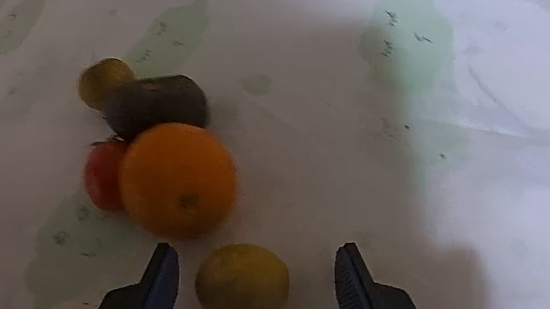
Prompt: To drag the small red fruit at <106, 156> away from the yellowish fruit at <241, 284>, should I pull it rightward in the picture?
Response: No.

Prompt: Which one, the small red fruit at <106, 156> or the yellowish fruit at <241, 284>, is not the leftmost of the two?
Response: The yellowish fruit.

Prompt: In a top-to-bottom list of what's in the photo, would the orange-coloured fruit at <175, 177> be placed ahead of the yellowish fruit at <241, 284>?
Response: Yes.

